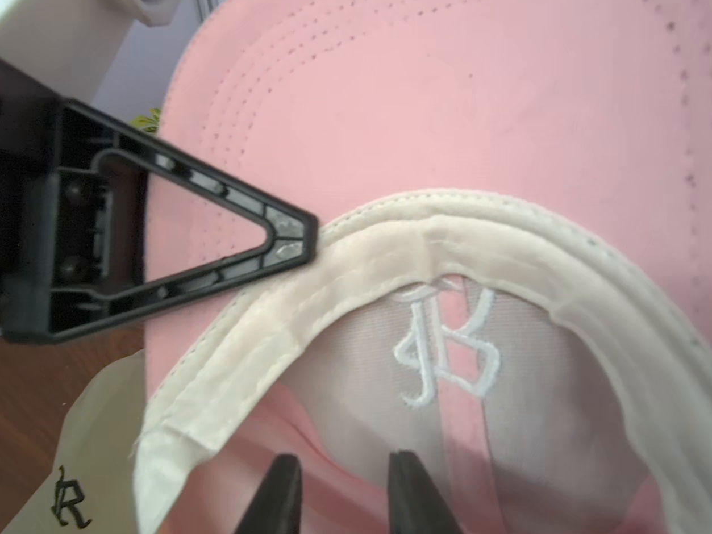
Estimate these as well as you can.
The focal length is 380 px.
**Question:** Compared with the jaws, is the pink baseball cap at (502,89) on the left or the right? Format: JSON
**Answer:** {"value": "right"}

**Question:** How much more must the gripper move forward for its fingers to be level with the pink baseball cap at (502,89)? Answer in inches. No need to be exact. Format: JSON
**Answer:** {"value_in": 2}

